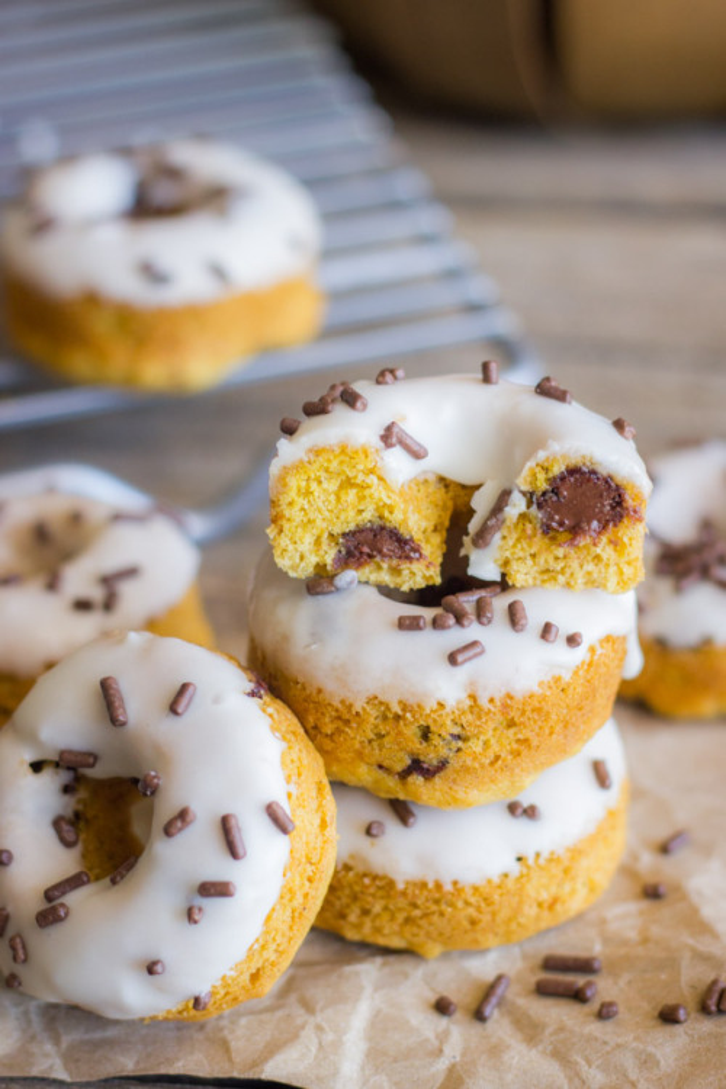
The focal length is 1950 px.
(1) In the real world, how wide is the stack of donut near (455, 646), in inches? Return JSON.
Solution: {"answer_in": 3.0}
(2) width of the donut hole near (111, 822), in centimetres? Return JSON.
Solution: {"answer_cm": 1.5}
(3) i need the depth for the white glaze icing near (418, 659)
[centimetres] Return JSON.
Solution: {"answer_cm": 37.9}
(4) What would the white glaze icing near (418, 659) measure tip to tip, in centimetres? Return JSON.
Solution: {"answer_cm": 7.5}
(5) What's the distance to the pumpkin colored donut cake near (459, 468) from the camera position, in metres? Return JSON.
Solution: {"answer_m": 0.385}
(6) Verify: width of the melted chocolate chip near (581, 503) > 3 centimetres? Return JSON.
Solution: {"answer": false}
